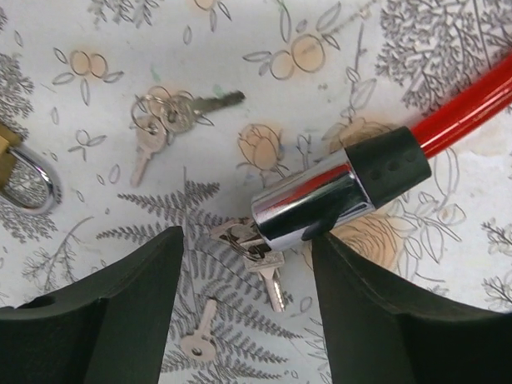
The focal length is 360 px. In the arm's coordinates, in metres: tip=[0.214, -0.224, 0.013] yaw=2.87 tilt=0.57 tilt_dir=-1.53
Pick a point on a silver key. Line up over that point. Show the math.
Silver key: at (267, 265)
Spot straight below the gripper: (248, 230)
Gap right in the picture ~ 0.007 m
Gap up in the picture ~ -0.018 m
Picture right, in the arm's axes = (cos(yaw), sin(yaw)) = (cos(2.87), sin(2.87)) = (-0.963, 0.268)
Picture up, in the arm's axes = (-sin(yaw), cos(yaw)) = (-0.268, -0.963)
Move = gap right * picture right + gap up * picture up = 0.007 * (-0.963, 0.268) + (-0.018) * (-0.268, -0.963) = (-0.002, 0.019) m
New position = tip + move = (0.214, -0.224) + (-0.002, 0.019) = (0.212, -0.205) m
Length of the move = sqrt((-0.002)**2 + 0.019**2) = 0.019 m
Lined up already (within 0.02 m)? 0.019 < 0.02, so yes
